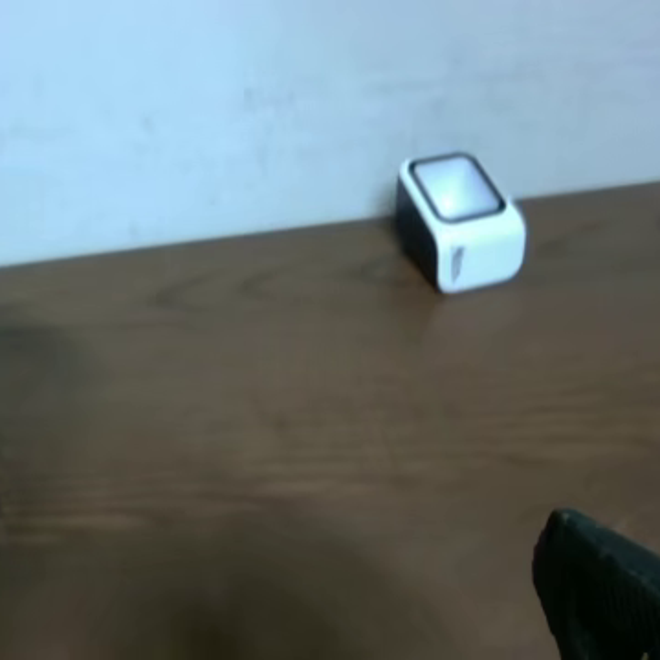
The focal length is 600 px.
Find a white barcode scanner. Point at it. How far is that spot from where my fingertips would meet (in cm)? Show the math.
Where the fingertips would meet: at (242, 541), depth ≈ 9.5 cm
White barcode scanner: at (457, 220), depth ≈ 53.5 cm
Forward = object depth − fingertip depth = 53.5 − 9.5 = 44.0 cm
Right of the fingertips ≈ 18.9 cm
Down from the fingertips ≈ -13.2 cm
Total distance = √(forward² + right² + down²) = √(44.0² + 18.9² + (-13.2)²) = 49.7 cm
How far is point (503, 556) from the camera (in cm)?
36.2
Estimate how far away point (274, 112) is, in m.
0.591
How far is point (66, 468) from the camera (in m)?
0.438
